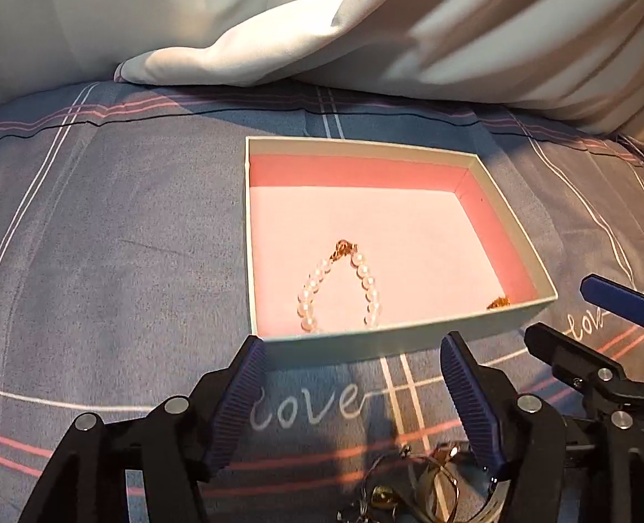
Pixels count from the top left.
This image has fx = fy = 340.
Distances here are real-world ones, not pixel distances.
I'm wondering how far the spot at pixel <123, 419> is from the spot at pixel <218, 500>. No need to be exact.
7 cm

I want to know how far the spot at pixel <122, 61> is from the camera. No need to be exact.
32 cm

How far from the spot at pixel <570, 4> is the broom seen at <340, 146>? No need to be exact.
I don't see any broom in this image.

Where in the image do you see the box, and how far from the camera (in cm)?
<399, 337>, 17 cm

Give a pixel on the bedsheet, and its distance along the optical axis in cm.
<78, 265>, 20 cm

